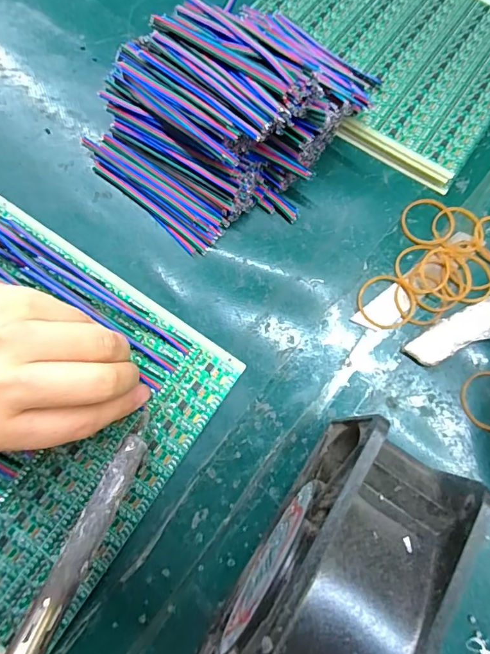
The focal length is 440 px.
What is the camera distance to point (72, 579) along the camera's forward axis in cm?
19.3

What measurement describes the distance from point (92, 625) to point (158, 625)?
0.030 metres

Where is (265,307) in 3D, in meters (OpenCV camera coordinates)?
(0.016, -0.017, 0.262)

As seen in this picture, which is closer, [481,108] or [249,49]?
[249,49]

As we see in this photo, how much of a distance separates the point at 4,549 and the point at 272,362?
15.6 cm

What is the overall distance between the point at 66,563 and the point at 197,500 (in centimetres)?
6.8

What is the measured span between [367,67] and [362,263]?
0.149 metres

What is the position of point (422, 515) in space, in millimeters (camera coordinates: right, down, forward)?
(56, 55, 138)

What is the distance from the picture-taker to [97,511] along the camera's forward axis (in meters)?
0.205

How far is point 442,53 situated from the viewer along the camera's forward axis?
0.901 feet

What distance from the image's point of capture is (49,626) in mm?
185

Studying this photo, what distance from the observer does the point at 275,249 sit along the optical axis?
26.7cm

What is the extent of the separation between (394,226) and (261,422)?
145 millimetres

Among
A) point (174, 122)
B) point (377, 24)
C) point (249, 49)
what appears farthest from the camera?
point (377, 24)

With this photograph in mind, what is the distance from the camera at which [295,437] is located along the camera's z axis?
245 millimetres

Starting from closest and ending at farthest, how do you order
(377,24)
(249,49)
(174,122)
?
(249,49), (174,122), (377,24)

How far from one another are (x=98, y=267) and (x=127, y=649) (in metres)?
0.190

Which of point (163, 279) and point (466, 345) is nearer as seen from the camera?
point (466, 345)

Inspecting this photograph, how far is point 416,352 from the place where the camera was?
245mm

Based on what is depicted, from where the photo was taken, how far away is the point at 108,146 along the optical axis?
28.1 centimetres

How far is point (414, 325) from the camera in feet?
0.827

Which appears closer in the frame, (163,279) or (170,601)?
(170,601)

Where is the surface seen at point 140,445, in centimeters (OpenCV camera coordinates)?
(-4.5, 5.0, 22.4)
